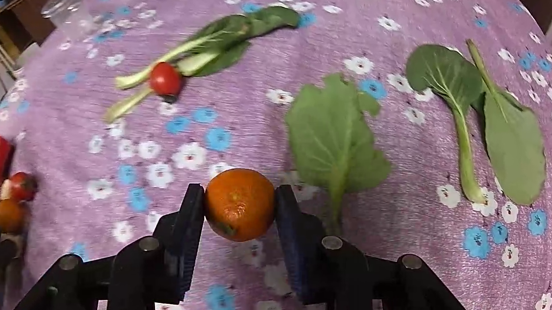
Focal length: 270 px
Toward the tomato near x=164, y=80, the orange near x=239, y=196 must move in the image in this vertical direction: up.
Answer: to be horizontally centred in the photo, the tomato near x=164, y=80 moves right.
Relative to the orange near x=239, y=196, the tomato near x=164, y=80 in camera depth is farther.
